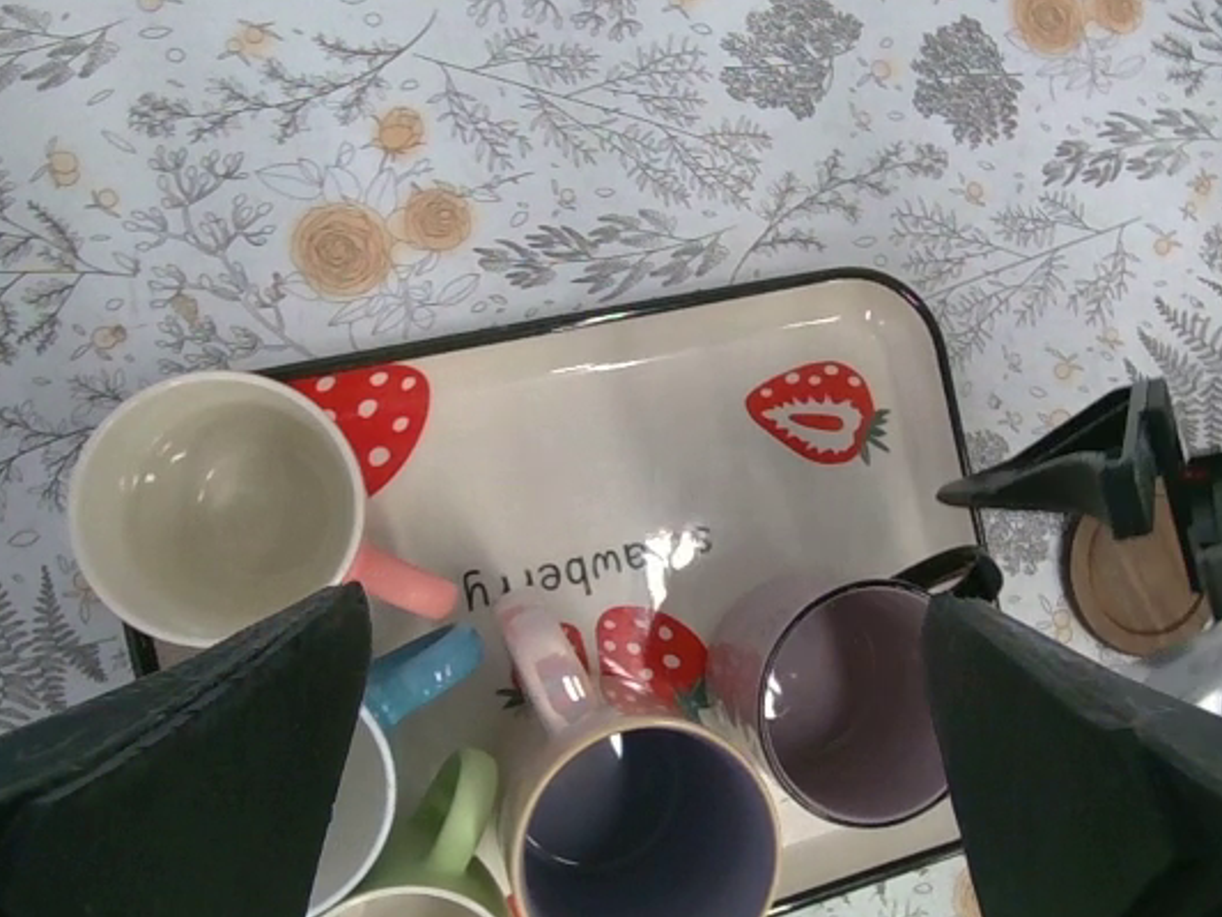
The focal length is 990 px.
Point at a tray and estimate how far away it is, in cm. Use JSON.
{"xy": [591, 474], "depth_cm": 42.1}
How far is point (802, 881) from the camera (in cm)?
43.0
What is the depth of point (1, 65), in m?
0.376
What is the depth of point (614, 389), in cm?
42.5
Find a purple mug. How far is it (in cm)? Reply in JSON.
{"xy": [814, 651], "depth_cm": 41.4}
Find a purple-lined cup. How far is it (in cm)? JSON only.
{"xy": [637, 817], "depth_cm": 40.7}
